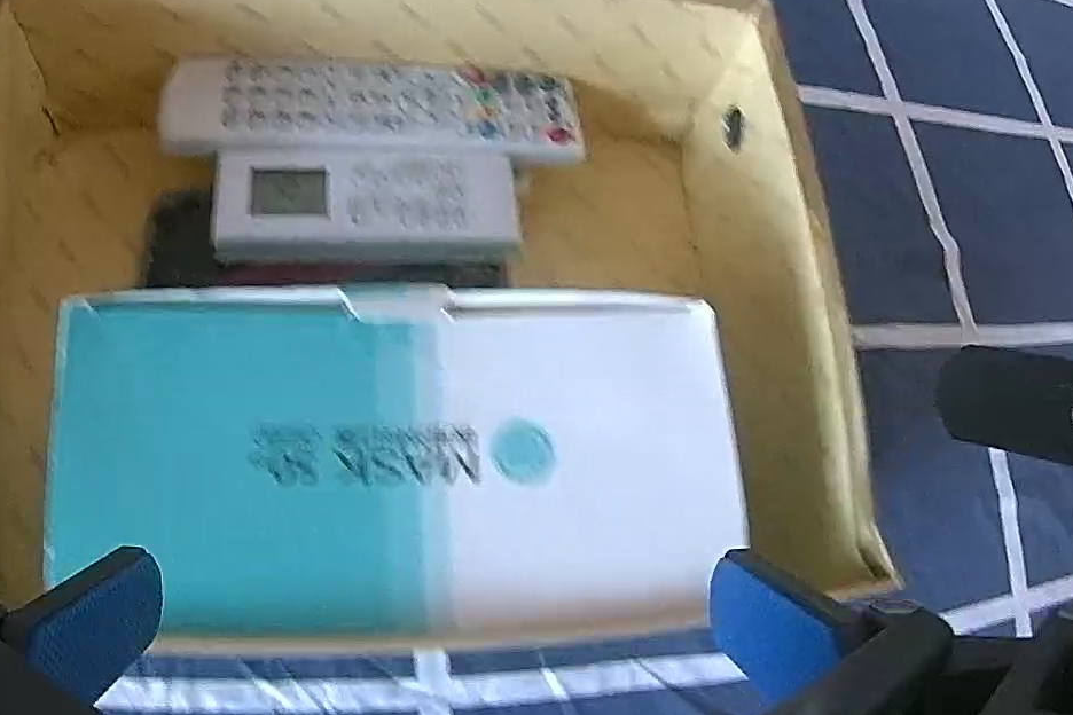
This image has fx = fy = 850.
Q: Work out how long the white remote at (x=216, y=100) is.
A: It's 177 millimeters long.
